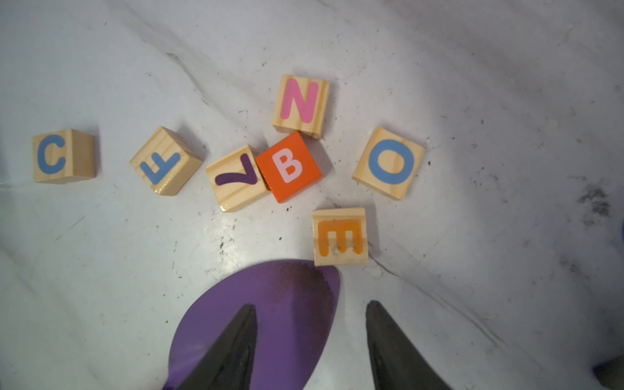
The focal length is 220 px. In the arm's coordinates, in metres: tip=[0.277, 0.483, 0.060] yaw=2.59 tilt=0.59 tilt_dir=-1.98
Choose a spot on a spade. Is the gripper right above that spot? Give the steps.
Spade: at (287, 287)
Spot straight below the gripper: (314, 294)
Error right in the picture: about -0.015 m
Error up in the picture: about 0.004 m
Picture right, in the arm's axes = (cos(yaw), sin(yaw)) = (cos(2.59), sin(2.59)) = (-0.852, 0.524)
Picture up, in the arm's axes = (-sin(yaw), cos(yaw)) = (-0.524, -0.852)
Move = error right * picture right + error up * picture up = -0.015 * (-0.852, 0.524) + 0.004 * (-0.524, -0.852) = (0.011, -0.011) m
Goal = tip + move = (0.277, 0.483) + (0.011, -0.011) = (0.288, 0.472) m
Length of the move = sqrt(0.011^2 + (-0.011)^2) = 0.016 m
Lined up (within 0.02 m)? 0.016 < 0.02, so yes
